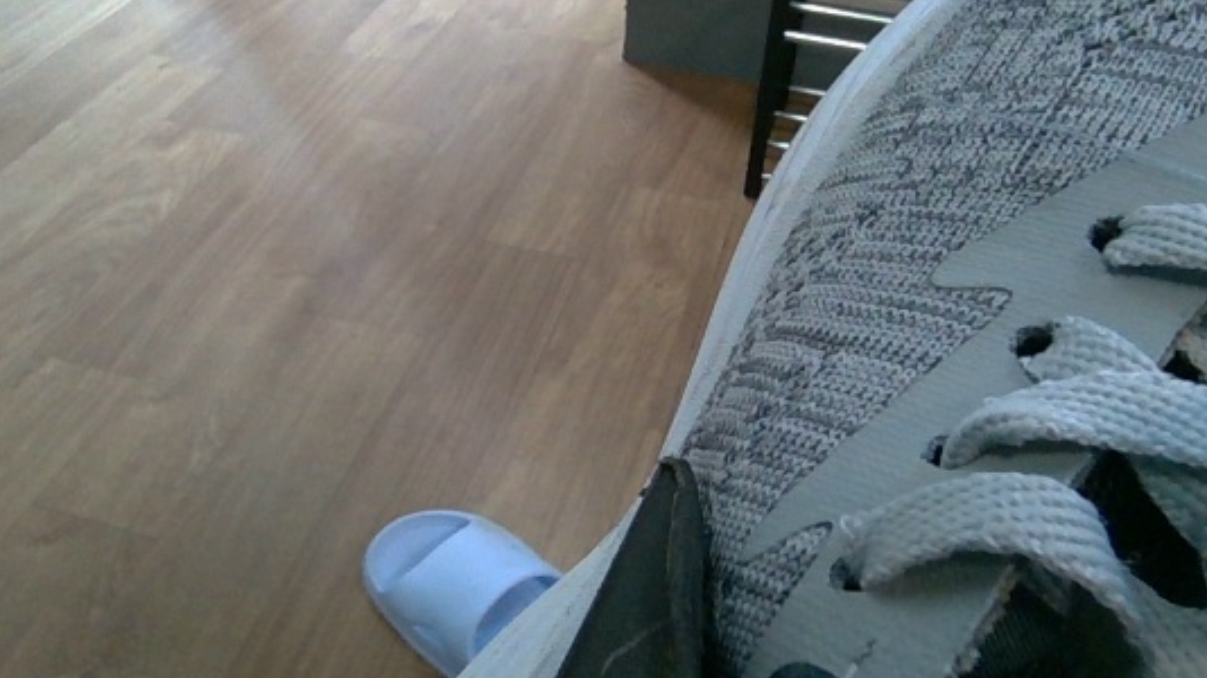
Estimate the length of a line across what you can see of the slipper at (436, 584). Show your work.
Real size ~ 9.1 cm
Endpoints: (394, 625), (500, 526)
Size in pixels = sqrt((500 - 394)**2 + (625 - 526)**2) = 145 px
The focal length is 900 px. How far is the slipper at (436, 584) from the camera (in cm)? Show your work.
Distance from the camera = focal length * real size / size in pixels = 900 * 9.1 / 145 = 56.5 cm
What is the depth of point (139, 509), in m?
0.648
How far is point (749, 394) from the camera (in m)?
0.100
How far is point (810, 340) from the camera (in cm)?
9.8
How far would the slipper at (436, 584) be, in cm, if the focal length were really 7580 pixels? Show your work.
Distance from the camera = focal length * real size / size in pixels = 7580 * 9.1 / 145 = 475.7 cm
